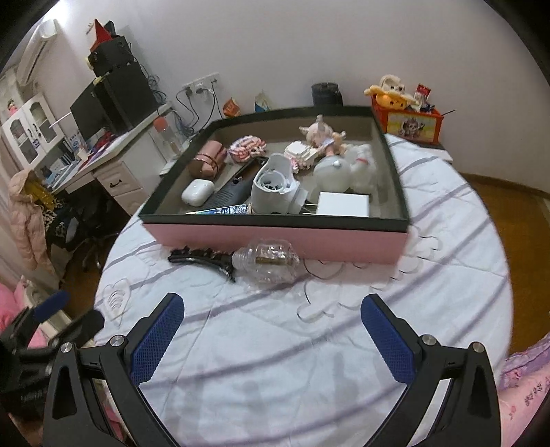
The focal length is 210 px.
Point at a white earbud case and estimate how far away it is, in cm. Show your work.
Position in the image: (198, 193)
Edges: (187, 204), (208, 180)
Span in pixels = √((208 - 187)² + (204 - 180)²) = 32 px
Physical span ≈ 4.3 cm
Depth = focal length · physical span / span in pixels = 210 · 4.3 / 32 = 28.2 cm
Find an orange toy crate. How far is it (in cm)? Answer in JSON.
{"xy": [407, 122], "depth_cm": 69.1}
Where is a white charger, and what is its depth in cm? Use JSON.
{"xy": [344, 205], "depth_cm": 19.2}
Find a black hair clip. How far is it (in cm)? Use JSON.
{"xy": [201, 258], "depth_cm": 21.7}
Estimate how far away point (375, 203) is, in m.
0.212
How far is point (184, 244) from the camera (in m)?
0.235
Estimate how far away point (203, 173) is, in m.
0.296
